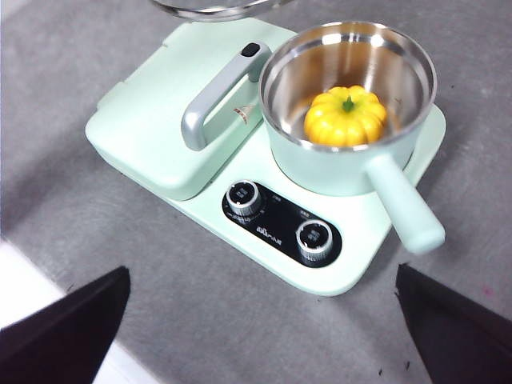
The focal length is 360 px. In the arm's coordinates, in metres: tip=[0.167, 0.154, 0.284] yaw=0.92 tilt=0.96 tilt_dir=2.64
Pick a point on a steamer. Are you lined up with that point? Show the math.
Steamer: at (346, 170)
Spot straight below the gripper: (317, 372)
Error right in the picture ≈ 0.044 m
Error up in the picture ≈ 0.148 m
Picture right, in the arm's axes = (cos(yaw), sin(yaw)) = (cos(0.92), sin(0.92)) = (0.606, 0.796)
Picture up, in the arm's axes = (-sin(yaw), cos(yaw)) = (-0.796, 0.606)
Move = error right * picture right + error up * picture up = 0.044 * (0.606, 0.796) + 0.148 * (-0.796, 0.606) = (-0.091, 0.125) m
Goal = tip + move = (0.167, 0.154) + (-0.091, 0.125) = (0.076, 0.279) m
Length of the move = sqrt((-0.091)^2 + 0.125^2) = 0.155 m
Lined up (within 0.02 m)? 0.155 >= 0.02, so no
